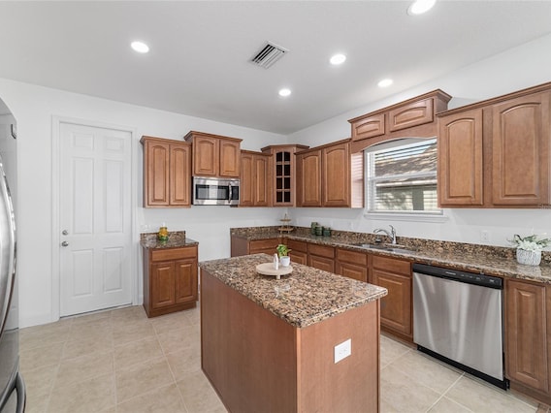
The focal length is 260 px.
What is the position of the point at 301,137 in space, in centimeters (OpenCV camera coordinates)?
(50, -138, 518)

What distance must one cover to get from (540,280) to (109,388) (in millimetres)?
3380

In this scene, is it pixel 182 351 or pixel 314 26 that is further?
pixel 182 351

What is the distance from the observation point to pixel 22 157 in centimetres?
298

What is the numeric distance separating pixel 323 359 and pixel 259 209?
389 cm

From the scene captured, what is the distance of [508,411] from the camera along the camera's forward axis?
1.95 m

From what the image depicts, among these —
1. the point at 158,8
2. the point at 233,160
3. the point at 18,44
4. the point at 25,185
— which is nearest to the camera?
the point at 158,8

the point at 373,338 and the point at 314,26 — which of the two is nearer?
the point at 373,338

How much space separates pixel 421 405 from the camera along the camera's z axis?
1976mm

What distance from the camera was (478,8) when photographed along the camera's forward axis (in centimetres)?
206

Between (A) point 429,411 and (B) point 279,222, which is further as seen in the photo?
(B) point 279,222

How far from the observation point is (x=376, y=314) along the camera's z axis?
1607mm

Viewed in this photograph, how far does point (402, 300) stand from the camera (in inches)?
110

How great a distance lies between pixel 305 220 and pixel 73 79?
4.06 m

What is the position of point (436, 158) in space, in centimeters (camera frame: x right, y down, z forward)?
(183, -55, 307)

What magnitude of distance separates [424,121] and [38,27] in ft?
12.4

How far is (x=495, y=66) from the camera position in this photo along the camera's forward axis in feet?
8.96

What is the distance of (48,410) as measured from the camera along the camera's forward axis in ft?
5.81

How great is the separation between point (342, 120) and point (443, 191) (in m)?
2.08

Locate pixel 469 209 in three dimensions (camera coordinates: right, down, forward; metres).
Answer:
(2.04, 0.04, 2.86)

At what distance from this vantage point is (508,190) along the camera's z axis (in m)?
2.38

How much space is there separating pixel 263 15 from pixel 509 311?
9.86 ft

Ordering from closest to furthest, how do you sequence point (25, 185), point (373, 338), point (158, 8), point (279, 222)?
point (373, 338) < point (158, 8) < point (25, 185) < point (279, 222)
